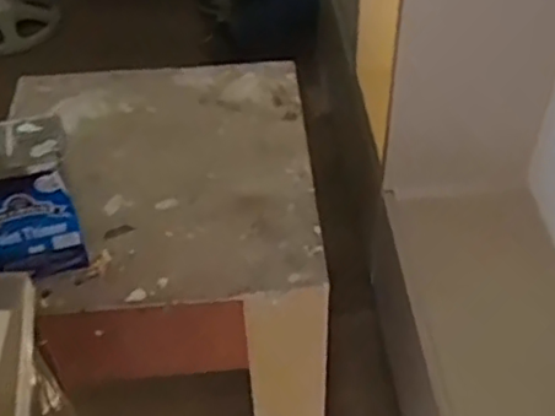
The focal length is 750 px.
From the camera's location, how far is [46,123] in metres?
1.106

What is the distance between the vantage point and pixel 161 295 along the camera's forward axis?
3.881 feet

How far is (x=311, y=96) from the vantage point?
2.533 meters

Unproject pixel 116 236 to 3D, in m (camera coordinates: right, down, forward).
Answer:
(-0.270, 0.047, 1.271)

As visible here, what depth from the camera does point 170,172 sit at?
134.9 centimetres

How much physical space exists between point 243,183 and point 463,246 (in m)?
0.598

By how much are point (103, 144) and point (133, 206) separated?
12.9 cm

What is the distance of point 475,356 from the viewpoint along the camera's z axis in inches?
66.95

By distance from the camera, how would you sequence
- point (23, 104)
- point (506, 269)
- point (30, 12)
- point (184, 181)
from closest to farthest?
1. point (184, 181)
2. point (23, 104)
3. point (506, 269)
4. point (30, 12)

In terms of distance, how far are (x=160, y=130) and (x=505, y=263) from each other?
0.804 m

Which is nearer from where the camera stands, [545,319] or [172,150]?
[172,150]

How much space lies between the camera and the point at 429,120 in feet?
5.222

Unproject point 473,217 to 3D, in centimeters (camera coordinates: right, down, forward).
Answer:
(43.2, 2.2, 165.4)

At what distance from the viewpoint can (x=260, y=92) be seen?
1.513 meters

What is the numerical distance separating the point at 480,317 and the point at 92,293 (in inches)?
36.15

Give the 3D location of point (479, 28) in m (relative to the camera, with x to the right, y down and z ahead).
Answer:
(0.360, -0.319, 1.334)

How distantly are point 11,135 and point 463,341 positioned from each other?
3.642 ft

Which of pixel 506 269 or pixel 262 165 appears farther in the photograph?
pixel 506 269

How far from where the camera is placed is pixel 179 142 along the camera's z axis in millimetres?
1382

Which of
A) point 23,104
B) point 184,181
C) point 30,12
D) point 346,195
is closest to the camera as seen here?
point 184,181

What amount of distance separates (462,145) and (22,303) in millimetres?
956

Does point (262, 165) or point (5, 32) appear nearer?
point (262, 165)

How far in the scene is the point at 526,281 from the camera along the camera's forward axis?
5.344ft
